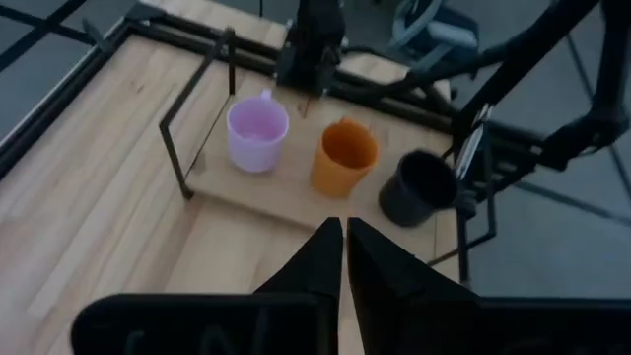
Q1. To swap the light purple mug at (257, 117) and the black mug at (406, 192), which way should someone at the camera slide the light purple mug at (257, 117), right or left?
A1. right

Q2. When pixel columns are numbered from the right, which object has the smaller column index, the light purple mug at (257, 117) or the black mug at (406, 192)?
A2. the black mug

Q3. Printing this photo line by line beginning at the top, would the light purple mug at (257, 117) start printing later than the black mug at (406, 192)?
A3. no

